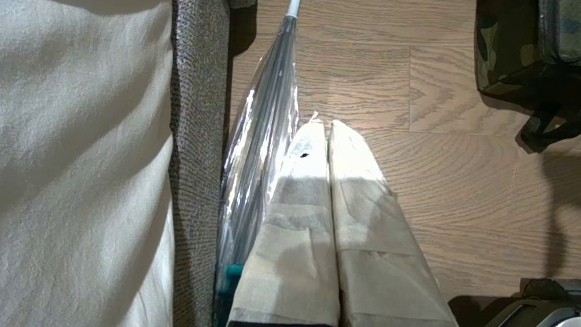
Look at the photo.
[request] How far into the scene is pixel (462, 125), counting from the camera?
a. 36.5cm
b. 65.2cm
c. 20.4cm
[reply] b. 65.2cm
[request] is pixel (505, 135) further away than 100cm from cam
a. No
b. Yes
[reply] a. No
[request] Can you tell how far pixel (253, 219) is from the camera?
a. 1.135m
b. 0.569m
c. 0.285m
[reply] b. 0.569m
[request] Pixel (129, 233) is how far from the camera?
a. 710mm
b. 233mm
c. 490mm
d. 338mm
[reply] b. 233mm
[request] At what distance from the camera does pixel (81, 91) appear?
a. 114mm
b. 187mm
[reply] b. 187mm
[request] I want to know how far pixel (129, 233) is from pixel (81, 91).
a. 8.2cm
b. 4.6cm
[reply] a. 8.2cm
